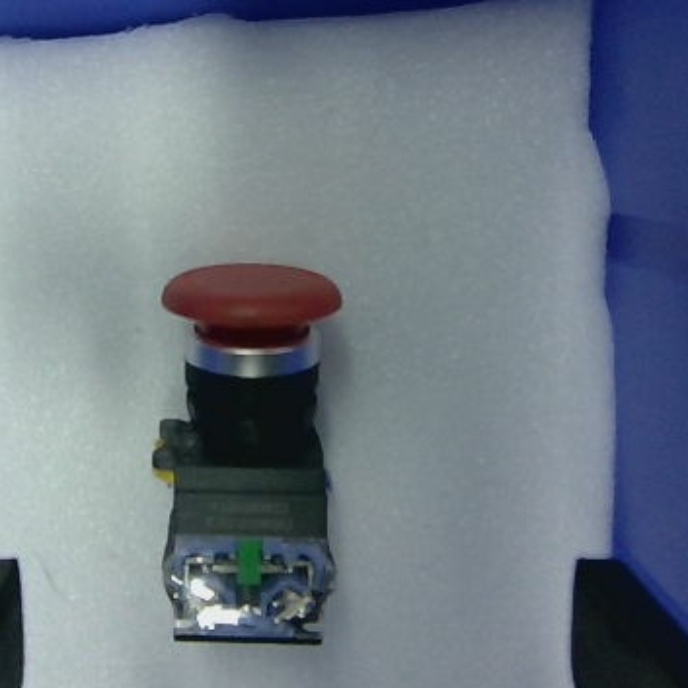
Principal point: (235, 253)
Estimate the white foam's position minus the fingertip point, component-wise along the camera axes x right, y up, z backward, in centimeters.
2.8, 8.0, -5.0

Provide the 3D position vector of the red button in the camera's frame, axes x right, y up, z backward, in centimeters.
0.1, -1.0, -17.9

